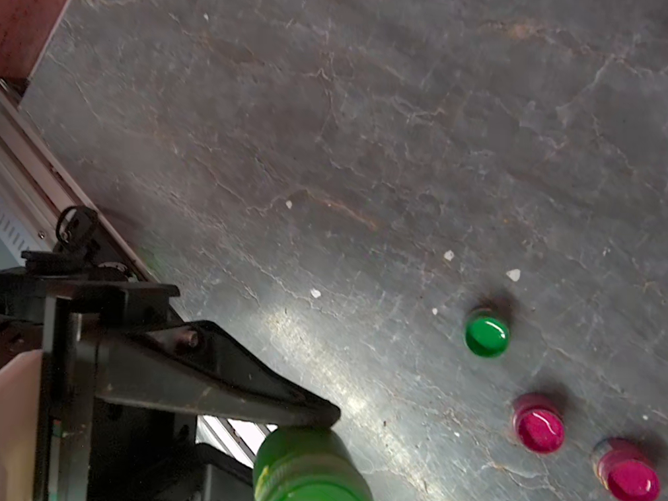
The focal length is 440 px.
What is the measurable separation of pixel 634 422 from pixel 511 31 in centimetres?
27.9

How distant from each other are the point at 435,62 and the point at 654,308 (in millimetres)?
229

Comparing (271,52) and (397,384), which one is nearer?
(397,384)

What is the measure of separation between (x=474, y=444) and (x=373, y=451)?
0.272ft

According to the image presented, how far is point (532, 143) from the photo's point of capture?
36.2 centimetres

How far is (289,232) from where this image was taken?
0.41 m

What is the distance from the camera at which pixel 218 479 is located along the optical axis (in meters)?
0.18

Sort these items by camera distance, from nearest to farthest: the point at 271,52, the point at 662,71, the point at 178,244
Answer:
the point at 662,71, the point at 271,52, the point at 178,244

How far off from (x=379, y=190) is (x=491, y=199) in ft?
0.28

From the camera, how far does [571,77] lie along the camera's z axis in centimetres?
35.5

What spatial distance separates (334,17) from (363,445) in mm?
346

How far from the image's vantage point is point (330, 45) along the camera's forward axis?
1.309 feet

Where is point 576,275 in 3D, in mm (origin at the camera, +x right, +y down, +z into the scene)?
(173, 19, 355)

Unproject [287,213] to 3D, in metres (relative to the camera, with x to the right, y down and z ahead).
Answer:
(-0.046, -0.031, 0.410)

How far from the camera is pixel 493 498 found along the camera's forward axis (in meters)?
0.37

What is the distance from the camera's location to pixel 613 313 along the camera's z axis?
0.35m

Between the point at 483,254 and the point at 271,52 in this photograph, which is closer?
the point at 483,254

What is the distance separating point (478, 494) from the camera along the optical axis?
0.37m

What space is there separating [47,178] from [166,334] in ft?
1.41

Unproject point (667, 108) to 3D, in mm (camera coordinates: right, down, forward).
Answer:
(218, -87, 342)

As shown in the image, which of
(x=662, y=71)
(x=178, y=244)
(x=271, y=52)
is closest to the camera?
(x=662, y=71)

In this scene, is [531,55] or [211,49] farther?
[211,49]

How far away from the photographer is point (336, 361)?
0.40 m
